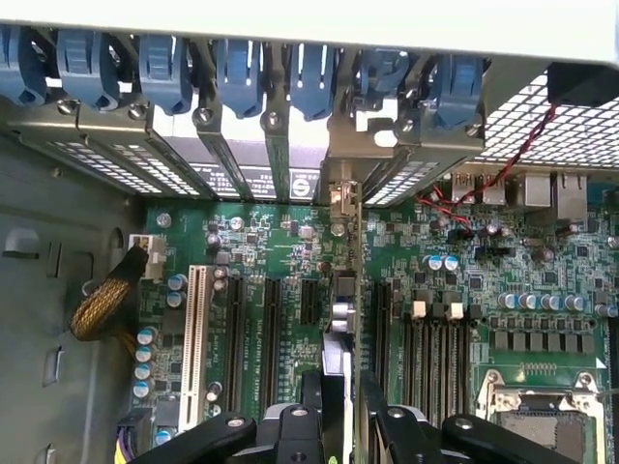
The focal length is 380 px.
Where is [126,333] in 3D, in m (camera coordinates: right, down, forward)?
(-0.098, 0.052, 0.203)

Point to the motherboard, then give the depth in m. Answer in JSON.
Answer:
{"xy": [543, 281], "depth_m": 0.227}

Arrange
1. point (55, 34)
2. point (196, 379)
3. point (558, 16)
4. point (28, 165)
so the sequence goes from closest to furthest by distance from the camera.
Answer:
point (558, 16)
point (55, 34)
point (28, 165)
point (196, 379)

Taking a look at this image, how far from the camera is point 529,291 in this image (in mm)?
226

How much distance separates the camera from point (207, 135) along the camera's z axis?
0.390 ft

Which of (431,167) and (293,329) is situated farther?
(293,329)

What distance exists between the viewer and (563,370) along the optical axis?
0.221 metres

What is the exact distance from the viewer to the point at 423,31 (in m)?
0.075

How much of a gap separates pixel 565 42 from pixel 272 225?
6.61 inches

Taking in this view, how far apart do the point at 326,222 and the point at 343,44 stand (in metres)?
0.153

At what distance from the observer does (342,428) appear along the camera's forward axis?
0.117 m

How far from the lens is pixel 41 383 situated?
0.474 ft

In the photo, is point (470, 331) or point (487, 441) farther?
point (470, 331)

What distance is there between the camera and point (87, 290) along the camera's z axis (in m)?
0.169

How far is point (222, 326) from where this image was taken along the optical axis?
215 millimetres

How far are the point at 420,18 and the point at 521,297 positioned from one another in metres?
0.198

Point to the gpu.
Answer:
[346,291]

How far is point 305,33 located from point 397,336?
18.2 centimetres

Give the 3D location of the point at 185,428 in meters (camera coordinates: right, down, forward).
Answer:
(-0.065, 0.101, 0.198)
